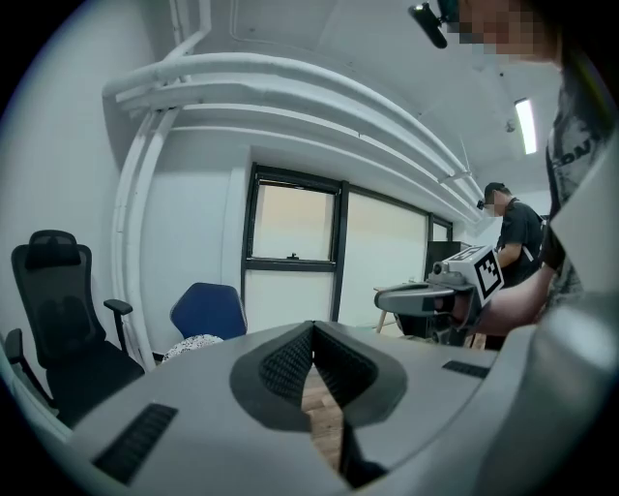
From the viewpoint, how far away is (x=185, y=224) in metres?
0.802

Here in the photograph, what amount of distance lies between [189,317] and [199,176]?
910 mm

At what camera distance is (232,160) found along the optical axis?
0.877 m

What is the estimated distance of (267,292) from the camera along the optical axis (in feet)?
4.249

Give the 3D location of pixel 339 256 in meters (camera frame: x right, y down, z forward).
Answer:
(0.287, 0.075, 1.426)

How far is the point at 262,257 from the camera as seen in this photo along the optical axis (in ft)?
4.243

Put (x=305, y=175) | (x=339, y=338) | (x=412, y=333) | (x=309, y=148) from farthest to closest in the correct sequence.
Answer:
(x=305, y=175)
(x=309, y=148)
(x=412, y=333)
(x=339, y=338)

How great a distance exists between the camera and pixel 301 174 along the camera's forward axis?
1.310m

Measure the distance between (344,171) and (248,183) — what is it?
2.844 feet

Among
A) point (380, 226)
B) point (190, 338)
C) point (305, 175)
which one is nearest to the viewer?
point (190, 338)

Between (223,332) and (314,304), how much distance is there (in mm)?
937

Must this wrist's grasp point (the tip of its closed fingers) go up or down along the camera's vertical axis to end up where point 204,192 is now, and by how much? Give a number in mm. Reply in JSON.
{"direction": "up", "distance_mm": 440}

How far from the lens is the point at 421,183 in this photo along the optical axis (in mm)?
1471

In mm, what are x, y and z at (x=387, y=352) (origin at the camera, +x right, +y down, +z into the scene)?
(39, 53, 60)

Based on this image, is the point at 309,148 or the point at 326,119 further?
the point at 309,148

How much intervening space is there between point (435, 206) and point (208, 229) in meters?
2.690

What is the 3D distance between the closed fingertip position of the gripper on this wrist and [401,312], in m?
0.133

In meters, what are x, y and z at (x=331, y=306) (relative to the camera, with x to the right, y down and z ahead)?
(0.212, 0.608, 1.463)

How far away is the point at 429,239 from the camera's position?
6.396 ft

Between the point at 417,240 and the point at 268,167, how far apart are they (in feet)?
7.304

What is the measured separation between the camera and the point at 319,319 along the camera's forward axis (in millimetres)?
1471

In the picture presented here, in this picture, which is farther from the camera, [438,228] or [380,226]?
[438,228]

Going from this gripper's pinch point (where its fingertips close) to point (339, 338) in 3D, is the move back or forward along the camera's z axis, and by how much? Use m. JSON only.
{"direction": "back", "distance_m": 0.027}

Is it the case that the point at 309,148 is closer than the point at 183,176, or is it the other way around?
the point at 183,176

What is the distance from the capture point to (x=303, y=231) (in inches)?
55.62

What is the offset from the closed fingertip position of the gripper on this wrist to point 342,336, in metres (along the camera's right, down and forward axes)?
(0.013, 0.004, -0.024)

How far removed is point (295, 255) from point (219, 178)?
0.910m
